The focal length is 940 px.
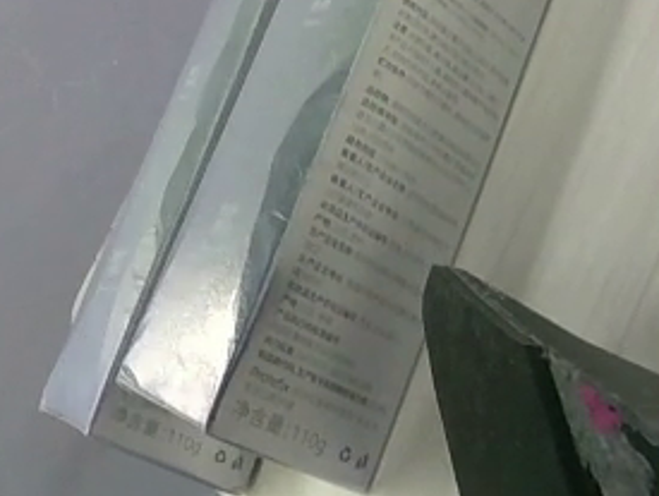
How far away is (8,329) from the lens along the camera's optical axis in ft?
2.31

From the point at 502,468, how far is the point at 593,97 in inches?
3.68

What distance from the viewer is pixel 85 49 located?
672mm

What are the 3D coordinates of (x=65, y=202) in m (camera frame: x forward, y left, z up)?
(0.697, 0.201, 0.034)

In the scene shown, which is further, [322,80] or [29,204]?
[29,204]

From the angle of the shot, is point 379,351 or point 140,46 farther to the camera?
point 140,46

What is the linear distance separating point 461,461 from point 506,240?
0.07 meters

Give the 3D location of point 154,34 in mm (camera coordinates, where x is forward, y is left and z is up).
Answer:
(692, 132, 162)

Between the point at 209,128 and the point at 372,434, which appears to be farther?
the point at 209,128

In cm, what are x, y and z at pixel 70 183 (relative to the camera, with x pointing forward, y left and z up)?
(69.5, 19.7, 4.9)

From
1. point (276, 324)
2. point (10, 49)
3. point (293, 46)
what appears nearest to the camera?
point (276, 324)

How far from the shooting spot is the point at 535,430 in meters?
0.11

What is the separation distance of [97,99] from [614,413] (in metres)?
0.64

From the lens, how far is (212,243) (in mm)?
198

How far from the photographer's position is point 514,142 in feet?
0.67

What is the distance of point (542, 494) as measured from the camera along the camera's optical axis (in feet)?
0.36

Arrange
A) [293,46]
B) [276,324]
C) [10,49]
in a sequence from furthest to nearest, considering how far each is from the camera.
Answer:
[10,49] → [293,46] → [276,324]

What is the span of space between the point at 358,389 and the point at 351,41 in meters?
0.07

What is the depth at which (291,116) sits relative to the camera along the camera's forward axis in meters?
0.19

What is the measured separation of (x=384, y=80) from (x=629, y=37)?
48 millimetres

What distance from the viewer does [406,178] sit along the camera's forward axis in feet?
0.64

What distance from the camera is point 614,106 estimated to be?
0.18 meters

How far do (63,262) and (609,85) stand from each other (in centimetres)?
58.3
